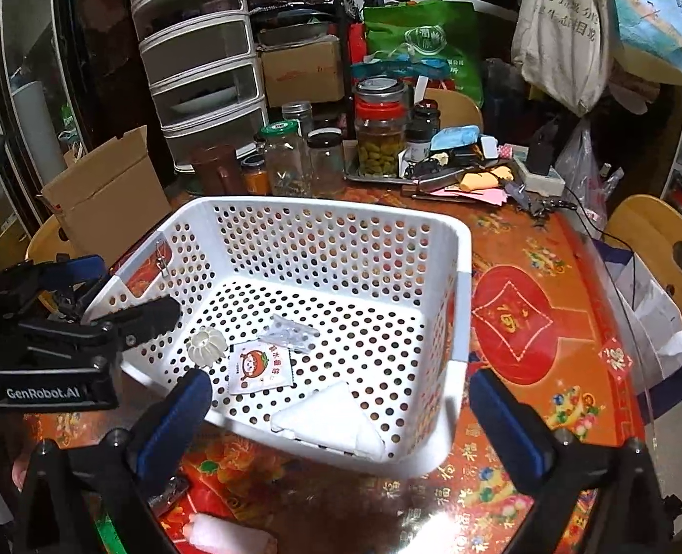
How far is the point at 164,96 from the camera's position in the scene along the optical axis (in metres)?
0.454

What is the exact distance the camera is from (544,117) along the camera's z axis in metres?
0.660

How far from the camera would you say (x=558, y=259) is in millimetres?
360

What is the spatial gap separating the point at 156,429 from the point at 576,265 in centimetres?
49.4

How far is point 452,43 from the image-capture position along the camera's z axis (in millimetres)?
663

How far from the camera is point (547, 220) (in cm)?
42.6

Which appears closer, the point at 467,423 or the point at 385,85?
the point at 467,423

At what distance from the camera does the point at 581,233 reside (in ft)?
1.309

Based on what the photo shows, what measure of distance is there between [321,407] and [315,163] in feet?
1.237

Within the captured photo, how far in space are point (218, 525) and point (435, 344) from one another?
23.1 centimetres

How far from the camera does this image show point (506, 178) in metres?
0.457

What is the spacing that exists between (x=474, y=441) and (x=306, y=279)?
0.243m

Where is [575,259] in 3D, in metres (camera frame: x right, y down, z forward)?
(0.354, -0.028, 0.358)

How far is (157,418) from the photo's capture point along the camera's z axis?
73 millimetres

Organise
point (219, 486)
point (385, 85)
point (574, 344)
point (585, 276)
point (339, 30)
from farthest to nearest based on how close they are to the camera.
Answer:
point (339, 30), point (385, 85), point (585, 276), point (574, 344), point (219, 486)

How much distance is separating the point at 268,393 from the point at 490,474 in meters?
0.215

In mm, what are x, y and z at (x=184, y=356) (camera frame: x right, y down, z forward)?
(-175, 88, 299)

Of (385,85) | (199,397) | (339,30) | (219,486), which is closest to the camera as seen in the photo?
(199,397)

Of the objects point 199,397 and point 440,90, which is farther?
point 440,90

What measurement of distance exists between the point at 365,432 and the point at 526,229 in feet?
1.262

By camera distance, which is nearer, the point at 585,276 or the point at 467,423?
the point at 467,423

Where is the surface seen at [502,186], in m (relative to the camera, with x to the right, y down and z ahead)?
(0.282, -0.158, 0.462)

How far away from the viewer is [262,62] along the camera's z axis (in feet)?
2.392
